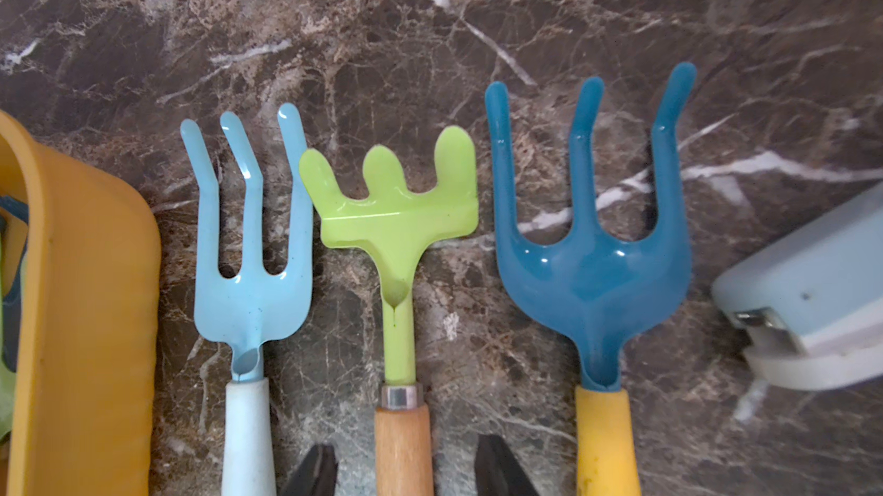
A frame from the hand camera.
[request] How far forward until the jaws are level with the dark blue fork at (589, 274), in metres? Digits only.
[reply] 0.064
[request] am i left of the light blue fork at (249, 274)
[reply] no
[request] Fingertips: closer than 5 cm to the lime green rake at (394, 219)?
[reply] no
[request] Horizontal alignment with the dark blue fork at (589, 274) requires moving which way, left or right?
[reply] right
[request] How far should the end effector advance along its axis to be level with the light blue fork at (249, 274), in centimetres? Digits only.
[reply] 8.6
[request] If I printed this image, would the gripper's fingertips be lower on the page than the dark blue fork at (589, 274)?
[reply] yes
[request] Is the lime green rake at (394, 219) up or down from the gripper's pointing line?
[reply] up
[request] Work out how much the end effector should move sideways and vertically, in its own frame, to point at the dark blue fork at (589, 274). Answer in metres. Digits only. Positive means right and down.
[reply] (0.077, -0.020)
